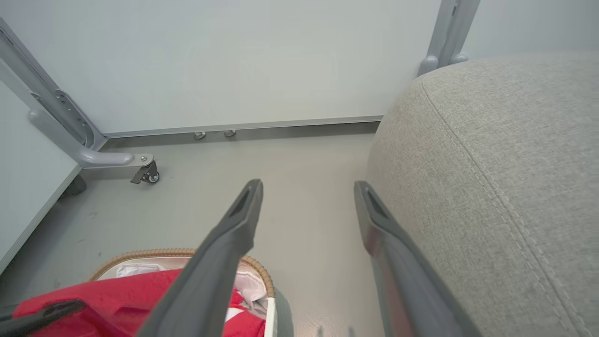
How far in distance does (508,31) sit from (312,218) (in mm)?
593

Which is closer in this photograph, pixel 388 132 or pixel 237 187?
pixel 388 132

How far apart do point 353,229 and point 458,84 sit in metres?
0.346

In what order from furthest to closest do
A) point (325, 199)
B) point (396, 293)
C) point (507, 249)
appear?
1. point (325, 199)
2. point (507, 249)
3. point (396, 293)

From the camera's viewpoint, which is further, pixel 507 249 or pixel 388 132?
pixel 388 132

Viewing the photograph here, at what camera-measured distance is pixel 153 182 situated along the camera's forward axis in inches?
25.31

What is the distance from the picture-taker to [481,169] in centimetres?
18.2

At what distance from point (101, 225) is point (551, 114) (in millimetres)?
842

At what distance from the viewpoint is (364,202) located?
9.2cm

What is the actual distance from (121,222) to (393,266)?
0.709m

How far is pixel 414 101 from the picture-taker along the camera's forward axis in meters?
0.277

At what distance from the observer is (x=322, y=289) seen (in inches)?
16.82

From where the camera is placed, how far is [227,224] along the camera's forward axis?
0.082 m

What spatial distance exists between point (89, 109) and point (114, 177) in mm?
207

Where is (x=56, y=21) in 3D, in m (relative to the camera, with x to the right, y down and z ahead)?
(-0.532, -0.320, 0.463)

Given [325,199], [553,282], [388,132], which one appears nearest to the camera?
[553,282]

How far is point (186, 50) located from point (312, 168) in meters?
0.415

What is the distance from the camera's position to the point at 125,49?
512 millimetres

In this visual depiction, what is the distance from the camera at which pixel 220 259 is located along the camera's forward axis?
0.230 feet

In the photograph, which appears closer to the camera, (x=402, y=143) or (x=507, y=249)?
(x=507, y=249)

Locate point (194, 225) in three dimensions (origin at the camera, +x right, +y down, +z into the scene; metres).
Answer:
(-0.251, 0.138, 0.547)

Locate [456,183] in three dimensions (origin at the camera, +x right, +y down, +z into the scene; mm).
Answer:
(134, 14, 194)

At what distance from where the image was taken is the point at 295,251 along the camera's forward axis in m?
0.480
